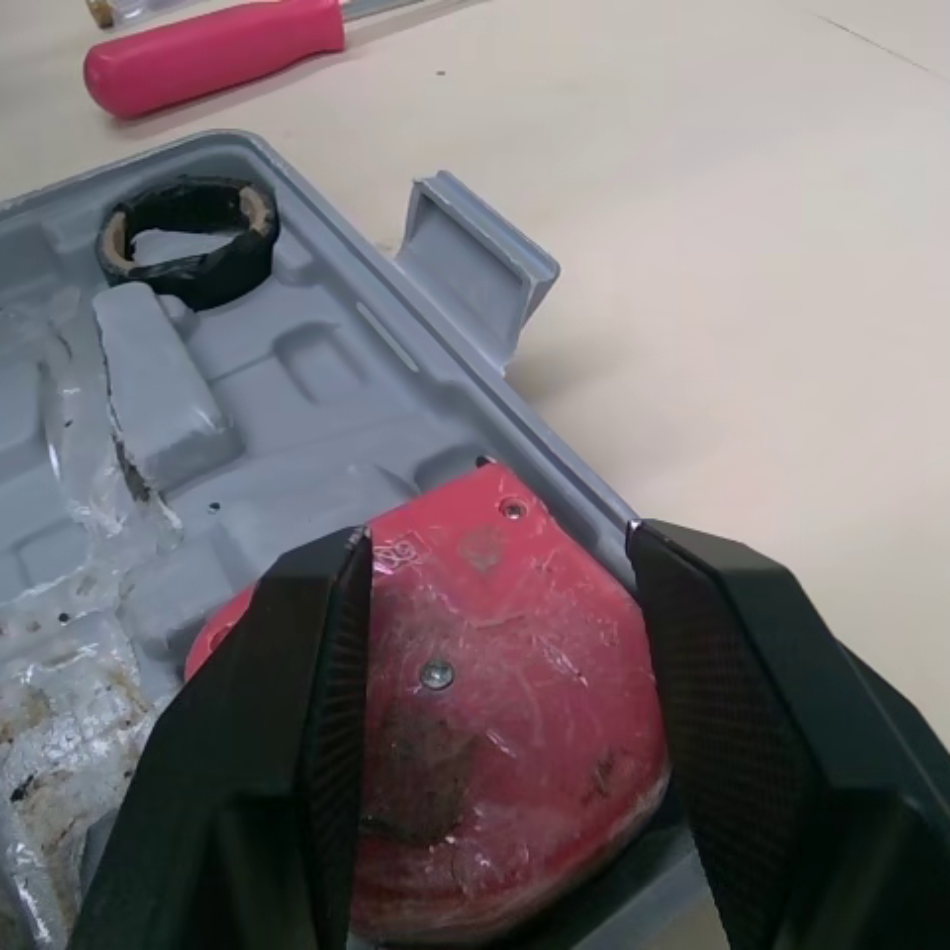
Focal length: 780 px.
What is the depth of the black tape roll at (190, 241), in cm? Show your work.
Physical size ≈ 4.3 cm
Edges: (100, 234), (272, 249)
Size in the image = √((272 - 100)² + (249 - 234)²) = 173 px
Depth = focal length · physical size / size in the image = 780 · 4.3 / 173 = 19.4 cm
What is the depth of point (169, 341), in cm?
16.2
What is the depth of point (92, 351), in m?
0.18
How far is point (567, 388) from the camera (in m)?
0.18
